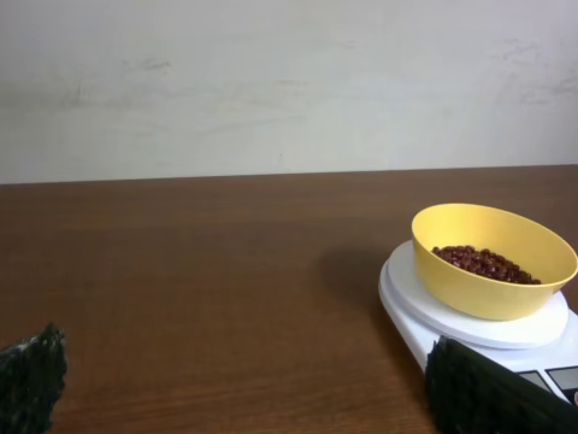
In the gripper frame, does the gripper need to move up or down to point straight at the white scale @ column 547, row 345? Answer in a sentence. To aim directly at the white scale @ column 547, row 345, the end effector must shift, in its own frame, down.
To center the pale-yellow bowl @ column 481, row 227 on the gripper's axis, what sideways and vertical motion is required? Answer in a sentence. In the gripper's frame, pointing the fingers straight at the pale-yellow bowl @ column 481, row 227 calls for a shift of 21.4 cm right and 9.6 cm down.
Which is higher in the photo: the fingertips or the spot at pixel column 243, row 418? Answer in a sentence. In the photo, the fingertips appear higher than the spot at pixel column 243, row 418.
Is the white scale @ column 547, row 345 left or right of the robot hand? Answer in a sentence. Relative to my fingers, the white scale @ column 547, row 345 is on my right.
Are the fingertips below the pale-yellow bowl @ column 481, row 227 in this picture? Yes.
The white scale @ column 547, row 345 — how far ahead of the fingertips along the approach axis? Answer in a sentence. In the gripper's forward direction, the gap from the tips to the white scale @ column 547, row 345 measures 15.3 cm.
